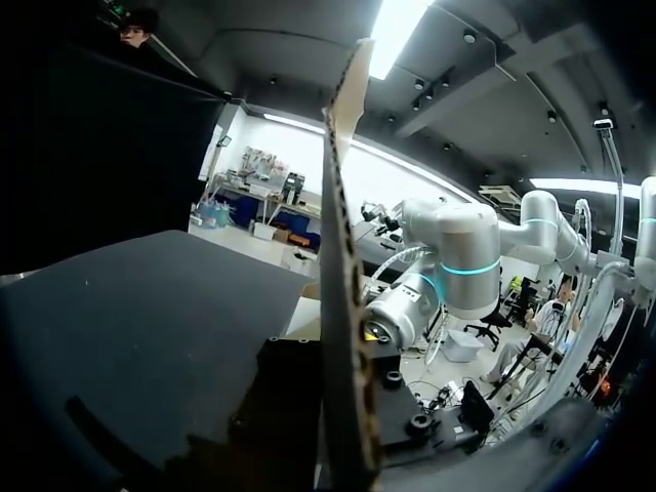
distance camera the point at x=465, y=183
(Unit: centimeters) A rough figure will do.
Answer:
Close to 449 centimeters.
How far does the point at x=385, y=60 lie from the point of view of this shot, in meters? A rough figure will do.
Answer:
Estimated at 1.42 meters.
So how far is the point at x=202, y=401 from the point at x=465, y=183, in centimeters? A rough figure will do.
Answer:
About 581 centimeters.
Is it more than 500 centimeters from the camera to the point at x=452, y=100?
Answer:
no
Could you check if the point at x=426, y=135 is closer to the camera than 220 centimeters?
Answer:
no
